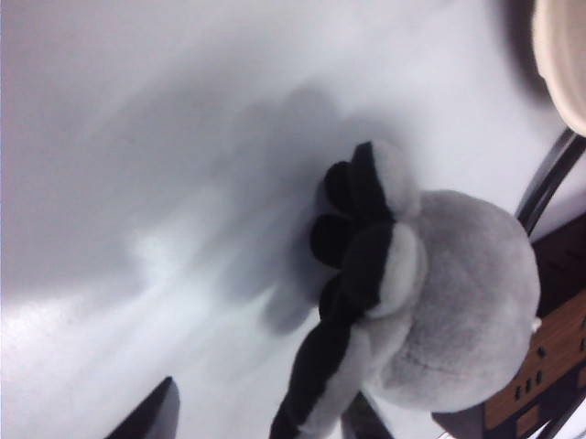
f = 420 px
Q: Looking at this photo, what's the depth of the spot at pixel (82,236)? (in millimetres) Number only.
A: 115
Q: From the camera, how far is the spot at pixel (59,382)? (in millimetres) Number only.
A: 126
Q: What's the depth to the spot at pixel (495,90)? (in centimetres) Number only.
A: 16
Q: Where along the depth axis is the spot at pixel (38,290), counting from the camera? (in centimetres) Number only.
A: 12
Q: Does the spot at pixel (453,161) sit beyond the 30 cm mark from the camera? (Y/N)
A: N
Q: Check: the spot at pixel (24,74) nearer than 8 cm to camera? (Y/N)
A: N
